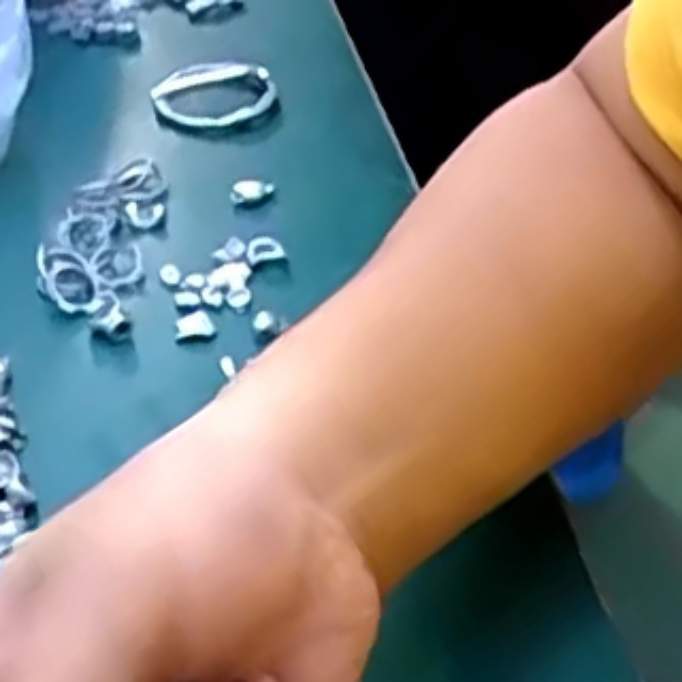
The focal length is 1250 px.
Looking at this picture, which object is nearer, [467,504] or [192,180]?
[467,504]

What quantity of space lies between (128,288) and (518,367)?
19.5 cm

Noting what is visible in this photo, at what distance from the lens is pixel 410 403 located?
0.289m

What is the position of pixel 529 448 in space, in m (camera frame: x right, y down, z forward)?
(0.047, 0.027, 0.320)

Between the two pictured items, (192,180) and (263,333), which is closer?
(263,333)

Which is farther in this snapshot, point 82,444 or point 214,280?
point 214,280

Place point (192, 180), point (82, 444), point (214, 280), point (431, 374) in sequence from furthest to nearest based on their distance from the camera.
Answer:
1. point (192, 180)
2. point (214, 280)
3. point (82, 444)
4. point (431, 374)

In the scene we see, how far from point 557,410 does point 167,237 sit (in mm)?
221

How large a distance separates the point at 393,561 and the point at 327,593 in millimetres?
40

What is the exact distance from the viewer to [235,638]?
23.0 cm

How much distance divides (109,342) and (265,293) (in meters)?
0.063

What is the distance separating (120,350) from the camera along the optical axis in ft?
1.430

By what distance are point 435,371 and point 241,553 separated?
0.082m

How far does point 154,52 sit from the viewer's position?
645mm

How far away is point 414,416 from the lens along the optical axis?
0.949 ft

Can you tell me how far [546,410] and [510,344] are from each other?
0.020 meters

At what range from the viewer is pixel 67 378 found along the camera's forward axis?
42.2cm

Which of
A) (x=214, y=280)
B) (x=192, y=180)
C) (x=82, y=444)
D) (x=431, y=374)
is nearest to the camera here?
(x=431, y=374)

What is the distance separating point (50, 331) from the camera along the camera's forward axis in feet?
1.455

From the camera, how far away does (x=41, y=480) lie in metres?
0.379

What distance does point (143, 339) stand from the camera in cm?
44.1

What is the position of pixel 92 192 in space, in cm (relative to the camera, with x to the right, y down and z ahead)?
(-10.2, -6.1, 50.8)

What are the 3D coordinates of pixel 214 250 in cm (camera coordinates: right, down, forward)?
(-5.0, -3.5, 48.9)
